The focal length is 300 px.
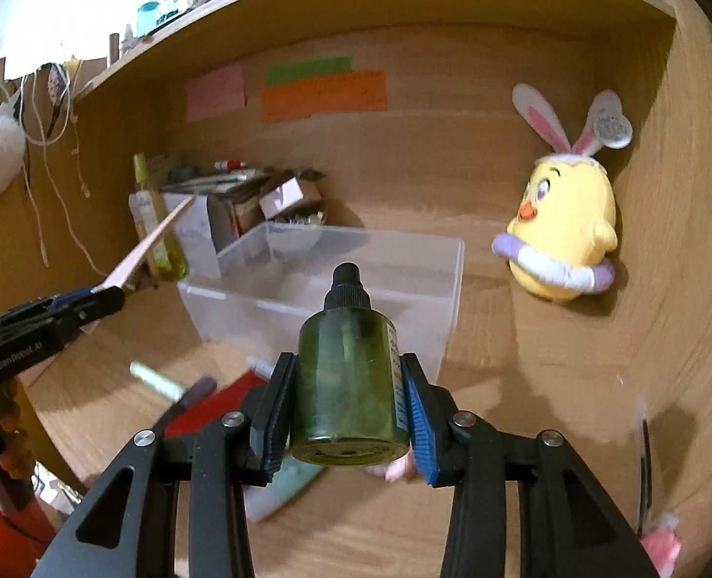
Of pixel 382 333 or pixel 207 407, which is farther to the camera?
pixel 207 407

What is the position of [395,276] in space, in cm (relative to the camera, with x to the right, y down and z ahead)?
(4.8, -1.5, 35.8)

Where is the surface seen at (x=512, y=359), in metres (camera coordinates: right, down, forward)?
(0.150, 0.067, 0.255)

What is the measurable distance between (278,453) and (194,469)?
25 millimetres

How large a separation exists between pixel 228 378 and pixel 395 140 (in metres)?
0.38

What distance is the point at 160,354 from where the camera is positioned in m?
0.29

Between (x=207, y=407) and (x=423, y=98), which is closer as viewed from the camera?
(x=207, y=407)

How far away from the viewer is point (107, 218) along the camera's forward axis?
0.40 m

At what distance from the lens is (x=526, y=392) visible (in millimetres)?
221

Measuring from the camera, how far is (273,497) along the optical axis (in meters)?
0.15

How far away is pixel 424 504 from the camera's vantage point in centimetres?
15.6

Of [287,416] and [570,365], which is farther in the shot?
[570,365]

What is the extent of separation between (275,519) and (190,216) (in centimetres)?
39.7

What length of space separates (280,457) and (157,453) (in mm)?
35

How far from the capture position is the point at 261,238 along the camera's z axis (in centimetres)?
37.8

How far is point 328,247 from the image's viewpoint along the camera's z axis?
1.213 ft

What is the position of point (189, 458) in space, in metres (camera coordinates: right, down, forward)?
(-0.044, 0.046, 0.062)

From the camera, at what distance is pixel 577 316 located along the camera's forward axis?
291 millimetres

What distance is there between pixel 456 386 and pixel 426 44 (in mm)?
422

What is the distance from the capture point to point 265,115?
1.387ft

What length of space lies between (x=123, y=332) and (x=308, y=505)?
0.34m

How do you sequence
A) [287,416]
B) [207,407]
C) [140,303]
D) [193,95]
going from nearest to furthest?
[287,416] → [207,407] → [140,303] → [193,95]

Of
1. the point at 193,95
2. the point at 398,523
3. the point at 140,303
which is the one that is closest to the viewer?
the point at 398,523
